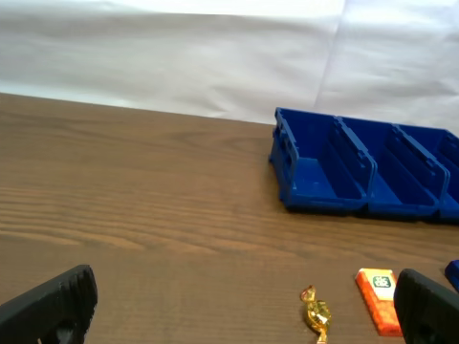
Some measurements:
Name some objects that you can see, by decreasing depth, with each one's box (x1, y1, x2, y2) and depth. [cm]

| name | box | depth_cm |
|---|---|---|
| blue plastic bin | [270, 108, 375, 212] | 50.7 |
| blue plastic bin | [341, 118, 448, 216] | 43.7 |
| orange tic tac box | [356, 269, 403, 336] | 30.0 |
| gold wrapped candy | [300, 286, 331, 344] | 26.9 |

